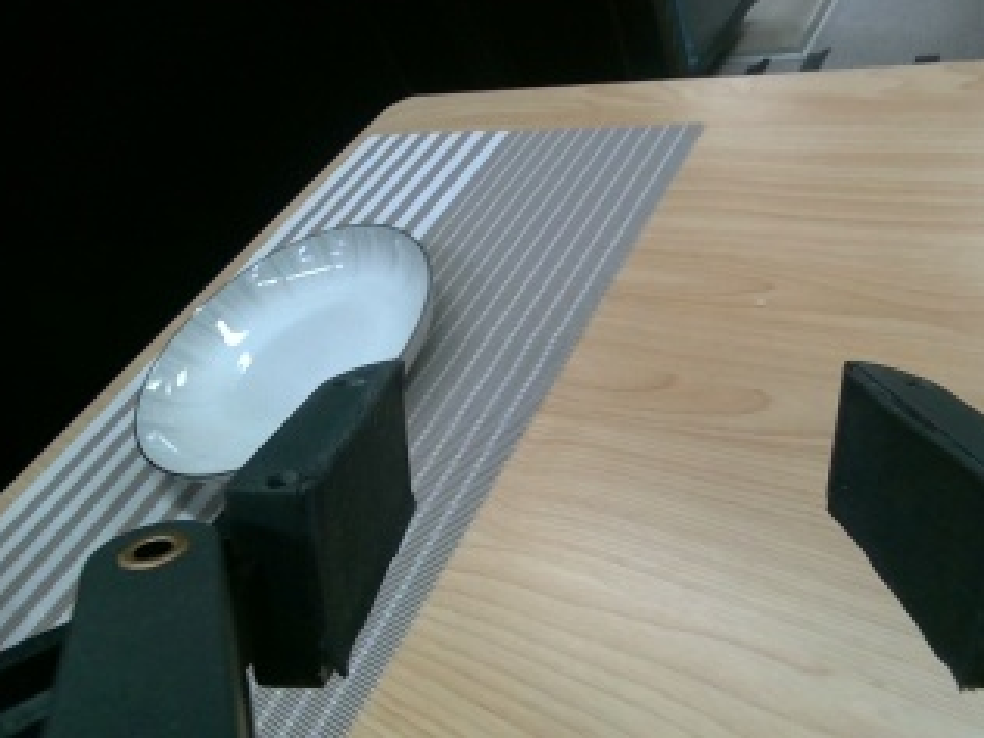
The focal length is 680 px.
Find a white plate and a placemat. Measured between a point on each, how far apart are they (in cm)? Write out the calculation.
White plate: at (322, 312), depth ≈ 41.9 cm
Placemat: at (524, 203), depth ≈ 42.3 cm
Difference across the image ≈ 14.3 cm
Depth difference = 42.3 − 41.9 = 0.4 cm
Total distance = √(difference across the image² + depth difference²) = √(14.3² + 0.4²) = 14.3 cm
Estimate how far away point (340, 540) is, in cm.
7.5
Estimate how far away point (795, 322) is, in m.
0.29
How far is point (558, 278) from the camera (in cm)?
36.3
